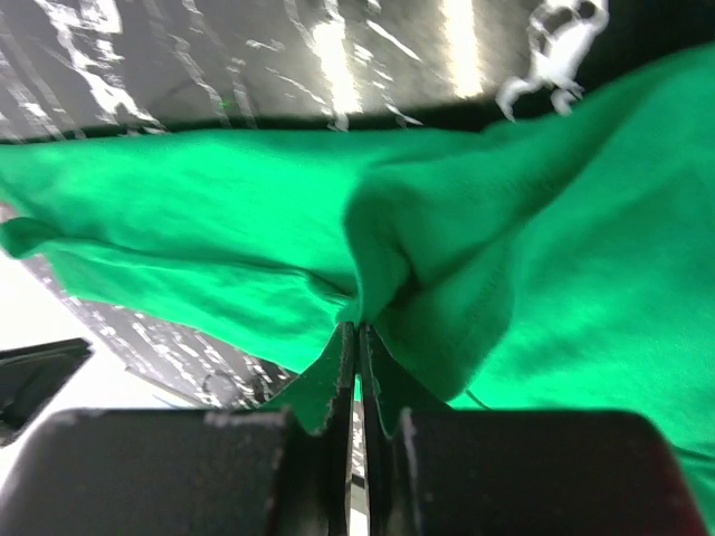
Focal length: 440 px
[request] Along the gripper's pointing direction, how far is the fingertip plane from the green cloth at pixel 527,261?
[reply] It's 16 mm.
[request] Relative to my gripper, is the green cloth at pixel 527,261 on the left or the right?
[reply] Going by the photo, right.
